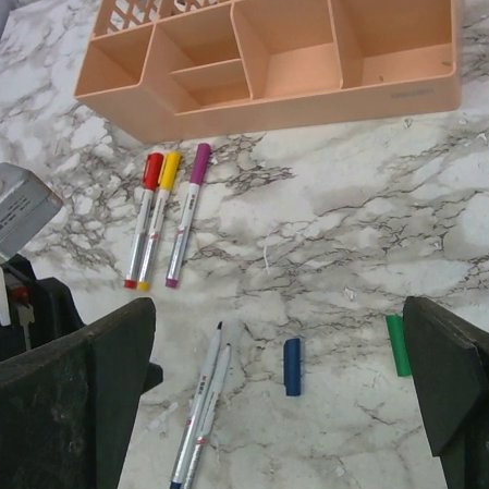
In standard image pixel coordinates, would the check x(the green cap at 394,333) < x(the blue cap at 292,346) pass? no
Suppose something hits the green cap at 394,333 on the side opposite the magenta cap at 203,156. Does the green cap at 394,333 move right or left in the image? left
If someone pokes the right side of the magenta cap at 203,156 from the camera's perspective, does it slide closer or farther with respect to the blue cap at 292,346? farther
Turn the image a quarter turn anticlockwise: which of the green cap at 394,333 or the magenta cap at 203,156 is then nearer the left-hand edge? the magenta cap
